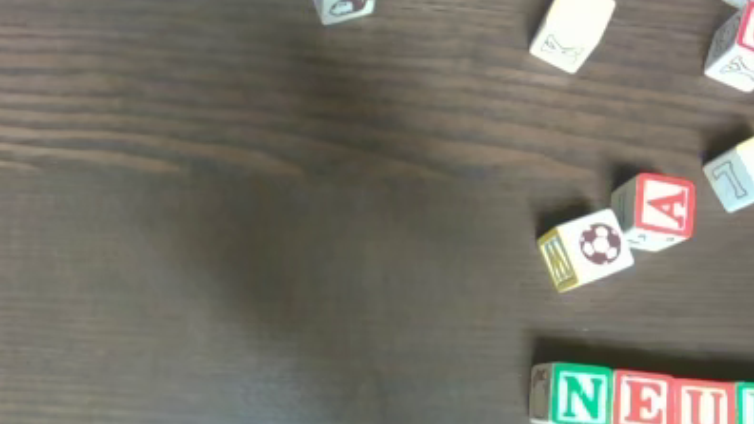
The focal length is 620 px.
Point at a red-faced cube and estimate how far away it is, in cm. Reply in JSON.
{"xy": [655, 198], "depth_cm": 30.6}
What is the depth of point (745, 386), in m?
0.293
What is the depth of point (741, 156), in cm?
31.3
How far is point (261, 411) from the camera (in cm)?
30.5
